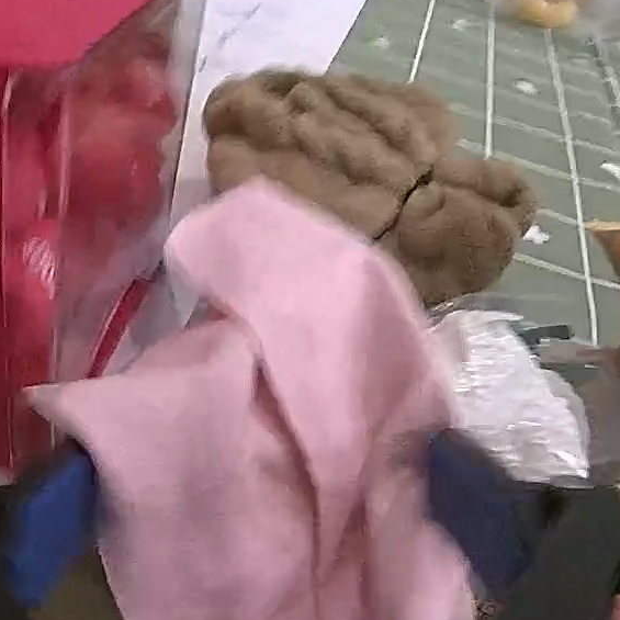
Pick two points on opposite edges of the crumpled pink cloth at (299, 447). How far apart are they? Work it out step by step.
True size ≈ 6.8 cm
Edge pixels: (103, 530), (450, 385)
Apparent size = sqrt((450 - 103)^2 + (530 - 385)^2) = 376 px
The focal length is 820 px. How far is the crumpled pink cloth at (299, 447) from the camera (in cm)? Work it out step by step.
Depth = focal length * true size / apparent size = 820 * 6.8 / 376 = 14.8 cm
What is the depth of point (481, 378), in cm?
17.1
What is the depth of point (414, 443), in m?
0.15
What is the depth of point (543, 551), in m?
0.09
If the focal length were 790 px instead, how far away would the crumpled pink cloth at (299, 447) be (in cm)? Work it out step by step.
Depth = focal length * true size / apparent size = 790 * 6.8 / 376 = 14.3 cm
